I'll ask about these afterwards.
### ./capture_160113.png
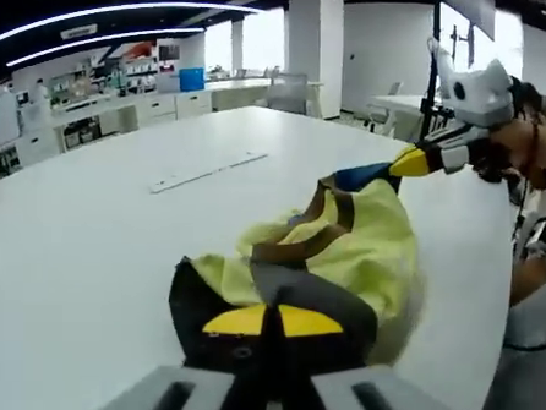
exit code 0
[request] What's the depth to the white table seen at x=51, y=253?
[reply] about 28.8 centimetres
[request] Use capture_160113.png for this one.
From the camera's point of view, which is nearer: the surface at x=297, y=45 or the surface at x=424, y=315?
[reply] the surface at x=424, y=315
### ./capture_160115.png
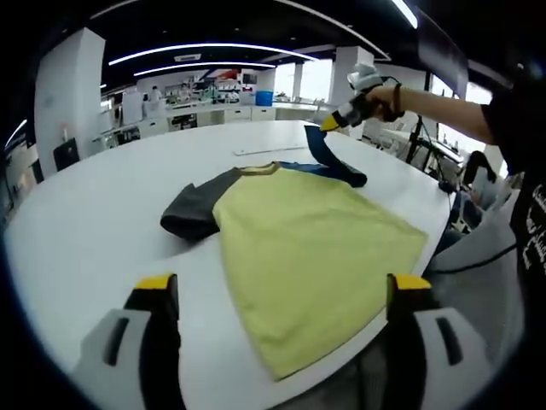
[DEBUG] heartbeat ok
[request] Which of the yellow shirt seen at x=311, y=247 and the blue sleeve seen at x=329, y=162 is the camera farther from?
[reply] the blue sleeve
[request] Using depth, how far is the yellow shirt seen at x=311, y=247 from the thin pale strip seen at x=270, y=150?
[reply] about 45.3 centimetres
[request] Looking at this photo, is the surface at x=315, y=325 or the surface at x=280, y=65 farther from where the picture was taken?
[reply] the surface at x=280, y=65
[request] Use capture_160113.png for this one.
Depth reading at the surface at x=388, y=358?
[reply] about 18.8 centimetres
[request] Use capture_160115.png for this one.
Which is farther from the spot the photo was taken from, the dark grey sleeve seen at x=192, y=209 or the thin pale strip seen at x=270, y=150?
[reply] the thin pale strip
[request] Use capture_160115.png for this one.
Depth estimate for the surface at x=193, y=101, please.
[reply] about 455.9 centimetres
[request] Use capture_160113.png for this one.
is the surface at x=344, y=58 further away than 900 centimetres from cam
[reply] no
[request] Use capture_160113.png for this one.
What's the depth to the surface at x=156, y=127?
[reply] about 93.4 centimetres
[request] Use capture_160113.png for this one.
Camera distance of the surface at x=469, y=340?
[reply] about 18.5 centimetres
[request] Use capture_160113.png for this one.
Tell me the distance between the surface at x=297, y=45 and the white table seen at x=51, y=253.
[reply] about 485.0 centimetres
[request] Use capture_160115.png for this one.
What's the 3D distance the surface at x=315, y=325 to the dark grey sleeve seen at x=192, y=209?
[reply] about 25.4 centimetres
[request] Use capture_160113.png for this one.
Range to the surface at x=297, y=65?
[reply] about 421.9 centimetres
